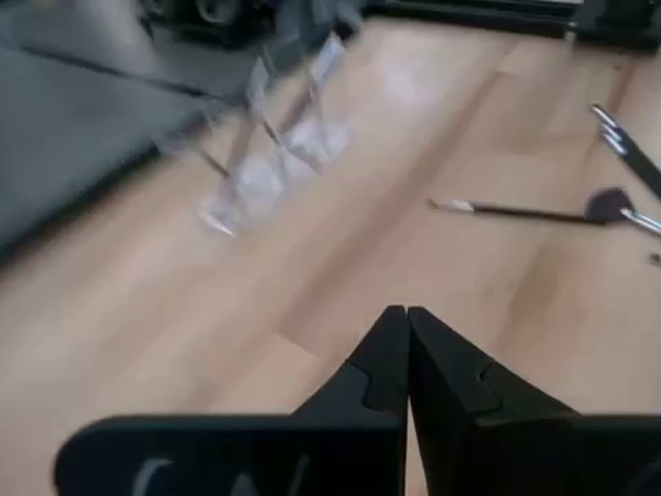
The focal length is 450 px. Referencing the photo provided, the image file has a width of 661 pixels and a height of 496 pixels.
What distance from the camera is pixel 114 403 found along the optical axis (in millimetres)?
299

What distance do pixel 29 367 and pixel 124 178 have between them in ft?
0.701

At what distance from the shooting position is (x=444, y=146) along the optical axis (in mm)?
441

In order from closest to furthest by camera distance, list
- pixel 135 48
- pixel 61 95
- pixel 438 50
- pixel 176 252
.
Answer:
pixel 176 252
pixel 438 50
pixel 61 95
pixel 135 48

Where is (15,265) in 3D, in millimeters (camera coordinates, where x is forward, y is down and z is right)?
(409, 15, -273)

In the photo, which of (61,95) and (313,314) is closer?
(313,314)

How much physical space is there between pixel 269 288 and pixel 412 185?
0.162 m

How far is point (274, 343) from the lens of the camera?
310mm

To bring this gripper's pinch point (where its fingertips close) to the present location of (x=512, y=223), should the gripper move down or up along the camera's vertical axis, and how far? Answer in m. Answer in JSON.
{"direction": "up", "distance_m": 0.040}

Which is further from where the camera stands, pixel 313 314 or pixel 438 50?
pixel 438 50

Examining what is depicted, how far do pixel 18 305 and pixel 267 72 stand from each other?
387 millimetres

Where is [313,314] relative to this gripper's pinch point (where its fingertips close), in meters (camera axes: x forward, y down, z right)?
(0.215, 0.028, -0.031)

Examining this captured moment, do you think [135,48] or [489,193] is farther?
[135,48]

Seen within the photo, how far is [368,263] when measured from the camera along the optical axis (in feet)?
1.141

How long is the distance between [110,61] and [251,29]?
929 millimetres

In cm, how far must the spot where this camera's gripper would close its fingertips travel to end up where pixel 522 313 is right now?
21.9

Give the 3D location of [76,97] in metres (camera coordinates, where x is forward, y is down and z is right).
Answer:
(2.673, -0.865, -1.449)

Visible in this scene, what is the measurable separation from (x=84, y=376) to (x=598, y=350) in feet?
1.119

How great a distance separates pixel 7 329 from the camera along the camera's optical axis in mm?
357

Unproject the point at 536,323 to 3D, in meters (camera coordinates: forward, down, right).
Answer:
(0.288, 0.050, 0.138)

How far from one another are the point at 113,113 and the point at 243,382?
257.4cm

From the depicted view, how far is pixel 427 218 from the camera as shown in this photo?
1.227 ft

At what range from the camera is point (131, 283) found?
0.372 m

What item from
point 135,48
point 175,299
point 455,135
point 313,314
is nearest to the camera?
point 313,314

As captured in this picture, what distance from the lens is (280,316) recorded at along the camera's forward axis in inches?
12.86

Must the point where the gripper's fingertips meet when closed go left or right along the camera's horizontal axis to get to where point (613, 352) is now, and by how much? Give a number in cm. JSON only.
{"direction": "right", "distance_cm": 15.9}

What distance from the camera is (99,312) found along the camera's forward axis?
356 millimetres
